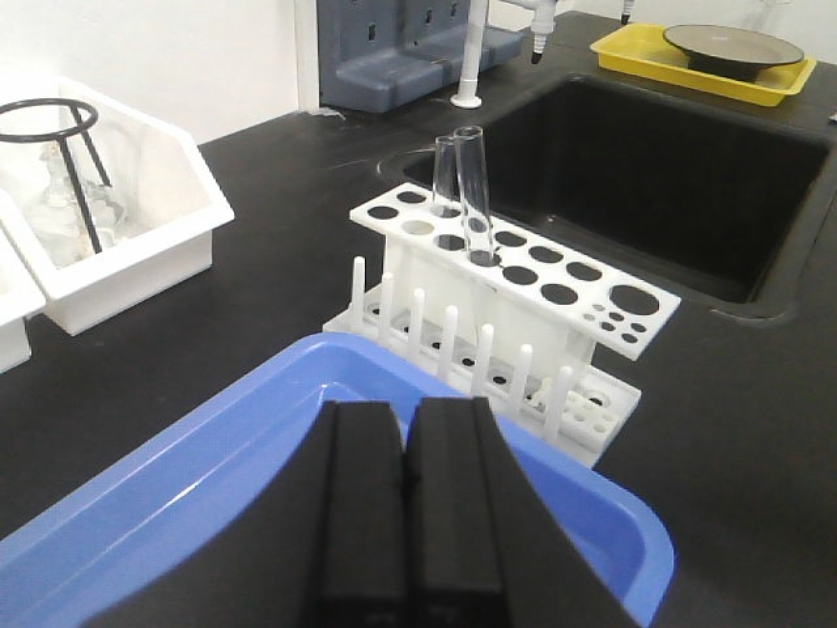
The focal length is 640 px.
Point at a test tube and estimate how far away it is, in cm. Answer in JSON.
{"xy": [472, 175], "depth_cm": 39.5}
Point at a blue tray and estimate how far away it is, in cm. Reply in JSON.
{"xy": [123, 529], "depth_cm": 35.0}
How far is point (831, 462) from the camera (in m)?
0.43
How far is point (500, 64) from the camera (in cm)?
104.9
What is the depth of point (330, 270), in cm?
57.6
